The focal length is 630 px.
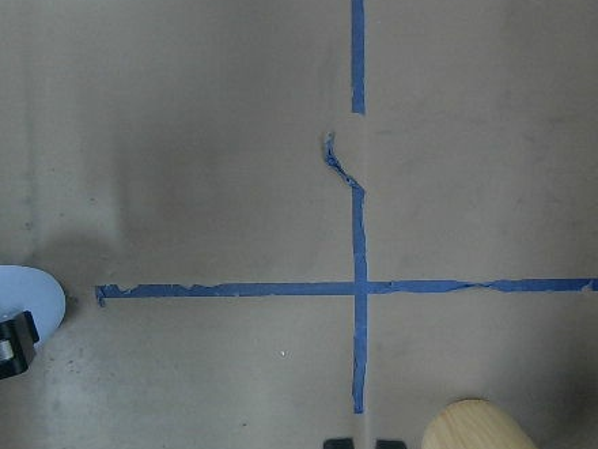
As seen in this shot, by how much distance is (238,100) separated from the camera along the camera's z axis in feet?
1.59

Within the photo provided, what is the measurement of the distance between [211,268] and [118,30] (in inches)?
7.59

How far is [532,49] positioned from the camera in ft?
1.55

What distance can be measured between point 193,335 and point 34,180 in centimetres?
17.1

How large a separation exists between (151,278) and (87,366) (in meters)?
0.09

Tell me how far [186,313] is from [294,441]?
0.439 ft

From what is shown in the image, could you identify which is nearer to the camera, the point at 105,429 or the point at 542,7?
the point at 542,7

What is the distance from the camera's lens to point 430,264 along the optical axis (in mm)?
486

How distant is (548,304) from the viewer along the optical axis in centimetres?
48.4

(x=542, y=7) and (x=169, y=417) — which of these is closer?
(x=542, y=7)

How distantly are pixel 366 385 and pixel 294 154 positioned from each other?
191 millimetres

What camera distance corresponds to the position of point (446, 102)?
0.48 metres

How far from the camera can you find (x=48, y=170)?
49.4 centimetres

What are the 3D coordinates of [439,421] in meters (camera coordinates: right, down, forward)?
(0.109, 0.152, 0.478)

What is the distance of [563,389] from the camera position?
19.18 inches

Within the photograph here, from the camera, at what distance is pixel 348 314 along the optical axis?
49.1cm

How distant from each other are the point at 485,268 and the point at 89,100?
13.06 inches

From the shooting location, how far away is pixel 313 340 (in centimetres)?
49.3

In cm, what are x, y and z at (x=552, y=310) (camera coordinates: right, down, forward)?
(19.9, 6.8, 48.4)

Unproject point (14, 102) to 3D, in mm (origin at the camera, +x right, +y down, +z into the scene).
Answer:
(-217, -93, 492)
